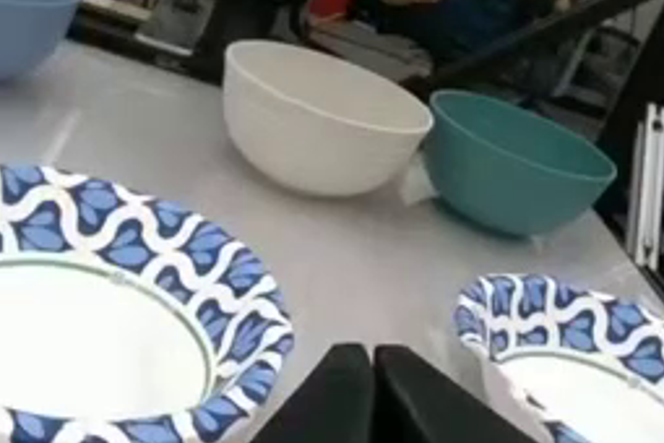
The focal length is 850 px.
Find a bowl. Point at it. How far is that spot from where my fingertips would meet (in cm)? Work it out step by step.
Where the fingertips would meet: at (369, 386), depth: about 11.0 cm
Bowl: at (326, 126), depth: about 54.1 cm
Forward = object depth - fingertip depth = 54.1 - 11.0 = 43.1 cm
Right of the fingertips: about 1.3 cm
Down from the fingertips: about -9.1 cm
Straight-line distance = sqrt(forward^2 + right^2 + down^2) = sqrt(43.1^2 + 1.3^2 + (-9.1)^2) = 44.1 cm
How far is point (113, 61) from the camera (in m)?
0.733
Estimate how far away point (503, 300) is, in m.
0.458
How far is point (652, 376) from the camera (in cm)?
46.1
